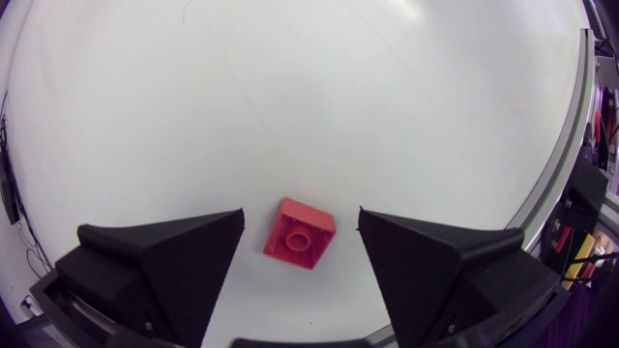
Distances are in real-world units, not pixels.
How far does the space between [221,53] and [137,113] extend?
0.08m

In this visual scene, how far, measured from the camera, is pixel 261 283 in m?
0.15

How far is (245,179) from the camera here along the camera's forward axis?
131 mm

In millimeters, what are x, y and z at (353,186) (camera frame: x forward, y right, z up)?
(130, 32, -17)

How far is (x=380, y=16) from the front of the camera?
10.4cm

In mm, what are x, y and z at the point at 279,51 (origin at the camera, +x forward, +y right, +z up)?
(112, -12, 59)

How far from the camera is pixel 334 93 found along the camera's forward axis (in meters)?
0.12

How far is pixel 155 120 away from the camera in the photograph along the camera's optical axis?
0.12 m

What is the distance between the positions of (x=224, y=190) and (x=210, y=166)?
0.02 m

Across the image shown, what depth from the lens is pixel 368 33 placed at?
0.352 feet

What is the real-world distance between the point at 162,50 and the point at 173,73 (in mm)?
21

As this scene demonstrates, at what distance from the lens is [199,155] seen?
128mm

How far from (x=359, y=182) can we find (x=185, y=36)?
5.65 inches

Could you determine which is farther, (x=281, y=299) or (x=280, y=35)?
(x=281, y=299)

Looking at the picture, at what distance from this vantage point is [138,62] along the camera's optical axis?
11.3 cm

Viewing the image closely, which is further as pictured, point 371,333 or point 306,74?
point 371,333

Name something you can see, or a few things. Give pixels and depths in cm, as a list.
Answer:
- flat red brick [301,233]: 11.8 cm

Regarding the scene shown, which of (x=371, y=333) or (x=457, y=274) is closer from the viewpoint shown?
(x=457, y=274)
